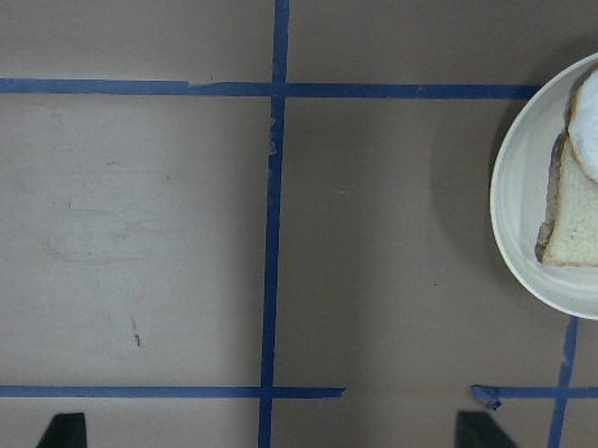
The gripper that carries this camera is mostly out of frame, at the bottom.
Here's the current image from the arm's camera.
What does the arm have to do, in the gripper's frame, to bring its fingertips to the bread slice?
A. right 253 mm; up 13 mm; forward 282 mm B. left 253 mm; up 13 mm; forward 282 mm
A. right 253 mm; up 13 mm; forward 282 mm

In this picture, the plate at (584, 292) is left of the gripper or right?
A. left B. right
B. right

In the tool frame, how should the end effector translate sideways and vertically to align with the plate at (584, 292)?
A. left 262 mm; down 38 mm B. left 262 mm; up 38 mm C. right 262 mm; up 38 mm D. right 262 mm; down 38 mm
D. right 262 mm; down 38 mm

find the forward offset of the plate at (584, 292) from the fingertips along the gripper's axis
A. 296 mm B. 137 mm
A. 296 mm

